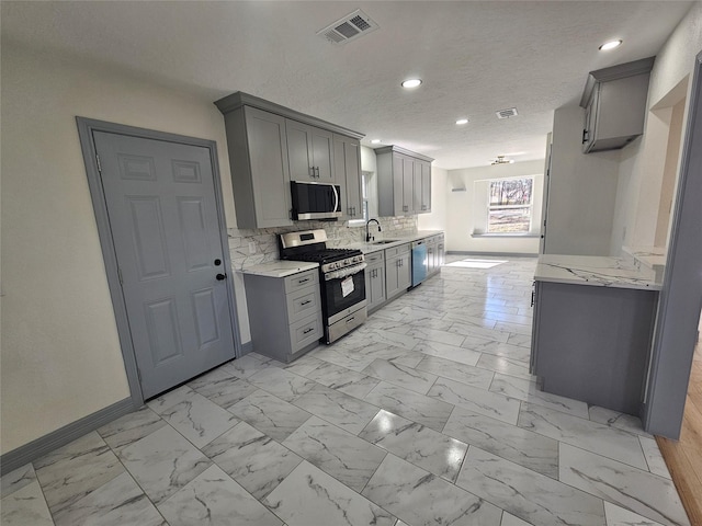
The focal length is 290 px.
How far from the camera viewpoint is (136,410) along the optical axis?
225cm

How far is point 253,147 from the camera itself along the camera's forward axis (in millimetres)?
2652

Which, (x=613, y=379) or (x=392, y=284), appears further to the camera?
(x=392, y=284)

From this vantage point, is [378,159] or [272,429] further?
[378,159]

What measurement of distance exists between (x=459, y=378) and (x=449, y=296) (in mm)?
2390

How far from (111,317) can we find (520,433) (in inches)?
117

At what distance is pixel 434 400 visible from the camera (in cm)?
217

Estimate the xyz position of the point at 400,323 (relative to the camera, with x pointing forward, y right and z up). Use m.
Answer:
(3.66, 0.64, -0.78)

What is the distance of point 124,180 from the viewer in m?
2.13

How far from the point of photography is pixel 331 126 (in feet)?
11.4

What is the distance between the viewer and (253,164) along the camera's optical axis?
8.75 feet

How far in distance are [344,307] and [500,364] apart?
5.48 feet

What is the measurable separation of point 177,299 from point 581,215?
168 inches

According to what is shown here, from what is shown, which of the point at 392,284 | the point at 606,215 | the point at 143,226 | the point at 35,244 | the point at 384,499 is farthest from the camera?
the point at 392,284

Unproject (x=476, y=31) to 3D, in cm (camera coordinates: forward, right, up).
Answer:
(177, 78, 144)

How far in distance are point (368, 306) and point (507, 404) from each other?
2076mm

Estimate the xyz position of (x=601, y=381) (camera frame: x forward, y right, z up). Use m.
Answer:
(2.00, 1.76, -0.84)

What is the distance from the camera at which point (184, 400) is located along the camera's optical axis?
2.34m

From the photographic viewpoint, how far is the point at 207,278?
2688 mm

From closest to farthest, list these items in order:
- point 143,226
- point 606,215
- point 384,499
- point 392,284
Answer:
point 384,499 → point 143,226 → point 606,215 → point 392,284

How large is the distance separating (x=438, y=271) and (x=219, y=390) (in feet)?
16.1

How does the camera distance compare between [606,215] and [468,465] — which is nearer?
[468,465]

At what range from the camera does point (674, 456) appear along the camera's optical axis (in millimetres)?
1599
